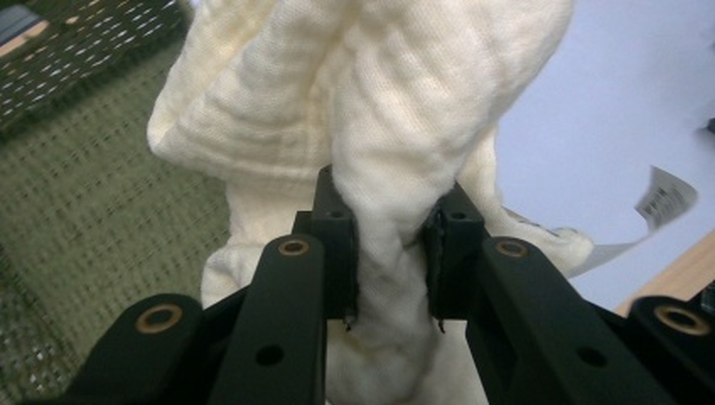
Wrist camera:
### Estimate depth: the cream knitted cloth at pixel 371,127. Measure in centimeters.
8.5 cm.

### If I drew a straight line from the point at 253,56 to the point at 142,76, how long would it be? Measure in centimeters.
29.5 cm.

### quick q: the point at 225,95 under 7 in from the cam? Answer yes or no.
Yes.

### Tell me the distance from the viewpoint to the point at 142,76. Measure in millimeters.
329 mm.

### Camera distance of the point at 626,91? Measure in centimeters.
35.3 cm.

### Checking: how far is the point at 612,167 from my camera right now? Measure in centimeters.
34.9 cm.

